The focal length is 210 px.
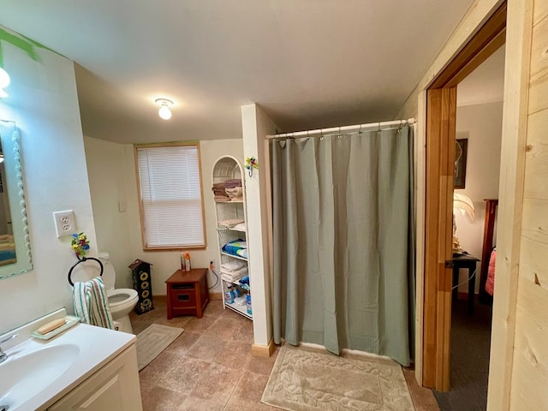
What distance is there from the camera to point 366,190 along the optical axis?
1612 millimetres

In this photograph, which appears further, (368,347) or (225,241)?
(225,241)

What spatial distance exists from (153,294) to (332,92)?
3.28 meters

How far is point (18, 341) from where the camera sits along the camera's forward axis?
2.88ft

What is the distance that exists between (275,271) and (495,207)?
8.13 ft

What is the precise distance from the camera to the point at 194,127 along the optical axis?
7.31 feet

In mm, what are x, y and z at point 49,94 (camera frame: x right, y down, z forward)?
(-1097, -541, 1006)

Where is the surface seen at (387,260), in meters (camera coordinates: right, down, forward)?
(0.89, 0.43, 1.61)

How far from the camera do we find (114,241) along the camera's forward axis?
2.57 metres

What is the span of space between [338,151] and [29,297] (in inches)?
78.1

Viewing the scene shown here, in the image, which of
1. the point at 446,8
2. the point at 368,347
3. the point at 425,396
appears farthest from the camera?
the point at 368,347

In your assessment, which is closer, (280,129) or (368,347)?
(368,347)

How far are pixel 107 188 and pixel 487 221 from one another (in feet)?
14.5

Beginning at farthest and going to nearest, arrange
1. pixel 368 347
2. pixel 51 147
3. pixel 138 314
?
pixel 138 314 → pixel 368 347 → pixel 51 147

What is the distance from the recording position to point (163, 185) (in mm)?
2822

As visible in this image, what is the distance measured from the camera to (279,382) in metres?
1.53

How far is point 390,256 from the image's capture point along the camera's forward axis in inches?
62.7

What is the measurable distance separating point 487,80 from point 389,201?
3.85ft

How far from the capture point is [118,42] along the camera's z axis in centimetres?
94

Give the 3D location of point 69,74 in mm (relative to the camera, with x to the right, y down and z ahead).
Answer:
(-1059, -682, 1068)

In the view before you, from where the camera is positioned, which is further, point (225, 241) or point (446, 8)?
point (225, 241)

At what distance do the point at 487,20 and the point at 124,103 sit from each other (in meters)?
2.08

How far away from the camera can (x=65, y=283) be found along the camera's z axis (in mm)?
1058
